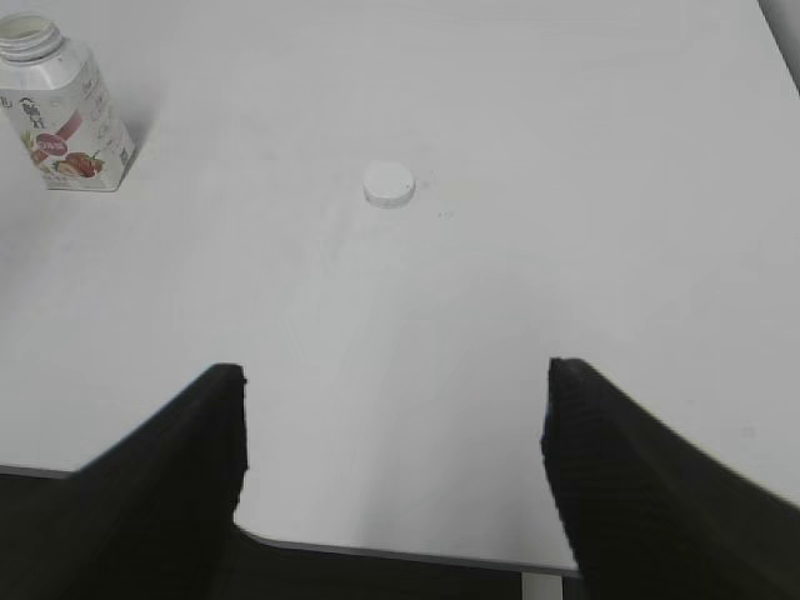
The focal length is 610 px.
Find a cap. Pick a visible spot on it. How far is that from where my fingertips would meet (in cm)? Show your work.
Where the fingertips would meet: pixel (397, 405), depth ≈ 12.1 cm
Cap: pixel (389, 186), depth ≈ 45.5 cm
Ahead = object depth − fingertip depth = 45.5 − 12.1 = 33.4 cm
Right of the fingertips ≈ -0.9 cm
Down from the fingertips ≈ -9.2 cm
Total distance = √(ahead² + right² + down²) = √(33.4² + (-0.9)² + (-9.2)²) = 34.7 cm
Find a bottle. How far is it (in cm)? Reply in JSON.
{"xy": [63, 105], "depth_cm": 40.5}
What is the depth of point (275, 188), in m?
0.467
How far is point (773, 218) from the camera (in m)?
0.442
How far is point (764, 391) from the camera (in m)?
0.363
